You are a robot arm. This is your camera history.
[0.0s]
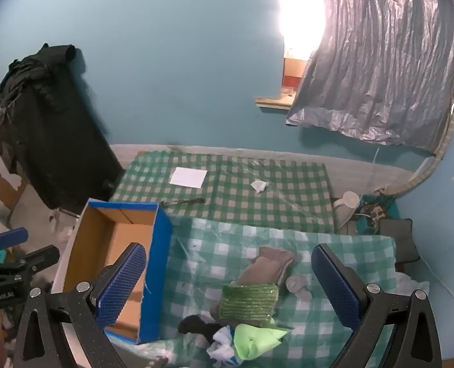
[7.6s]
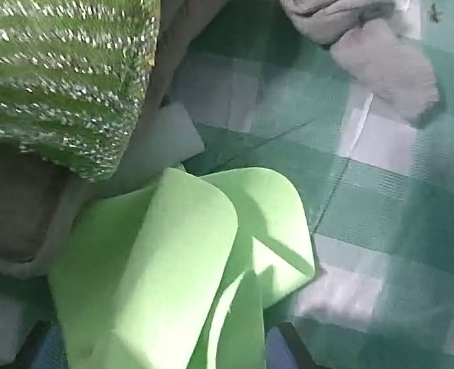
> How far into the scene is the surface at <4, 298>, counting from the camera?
5.8 in.
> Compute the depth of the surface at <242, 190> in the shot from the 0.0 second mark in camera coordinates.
38.4 in.
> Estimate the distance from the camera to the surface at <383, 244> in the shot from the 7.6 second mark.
5.5 in.
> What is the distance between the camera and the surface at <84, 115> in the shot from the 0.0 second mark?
36.2 in.
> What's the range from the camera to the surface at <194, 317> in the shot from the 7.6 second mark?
4.4 in.
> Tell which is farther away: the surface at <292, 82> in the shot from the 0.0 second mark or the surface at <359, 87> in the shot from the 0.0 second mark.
The surface at <292, 82> in the shot from the 0.0 second mark.
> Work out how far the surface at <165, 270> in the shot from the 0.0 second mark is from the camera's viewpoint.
16.9 in.
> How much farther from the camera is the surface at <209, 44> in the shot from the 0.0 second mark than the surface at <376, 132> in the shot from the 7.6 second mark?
19.4 in.
